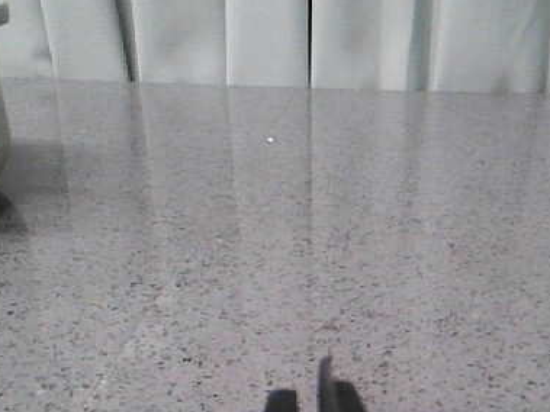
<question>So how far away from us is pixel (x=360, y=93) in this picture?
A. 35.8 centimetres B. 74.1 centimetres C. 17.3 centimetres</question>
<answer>B</answer>
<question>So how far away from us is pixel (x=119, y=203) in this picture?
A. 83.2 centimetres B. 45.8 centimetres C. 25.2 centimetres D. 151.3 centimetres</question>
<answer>B</answer>
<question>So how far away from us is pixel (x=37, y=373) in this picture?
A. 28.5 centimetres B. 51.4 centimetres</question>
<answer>A</answer>
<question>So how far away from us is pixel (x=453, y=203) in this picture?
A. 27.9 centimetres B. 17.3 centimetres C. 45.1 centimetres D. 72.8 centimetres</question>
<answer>C</answer>
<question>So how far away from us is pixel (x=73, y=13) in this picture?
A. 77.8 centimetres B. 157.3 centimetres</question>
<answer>A</answer>
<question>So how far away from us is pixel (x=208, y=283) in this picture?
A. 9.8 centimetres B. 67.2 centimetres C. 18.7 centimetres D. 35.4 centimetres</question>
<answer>D</answer>
